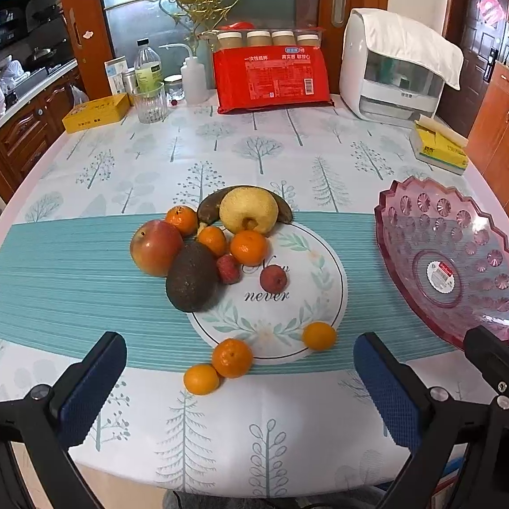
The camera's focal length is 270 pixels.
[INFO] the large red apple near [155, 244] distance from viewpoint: 0.30 metres
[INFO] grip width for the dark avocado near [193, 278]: 0.05 metres
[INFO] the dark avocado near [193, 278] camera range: 0.28 metres
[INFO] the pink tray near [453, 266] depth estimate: 0.32 metres
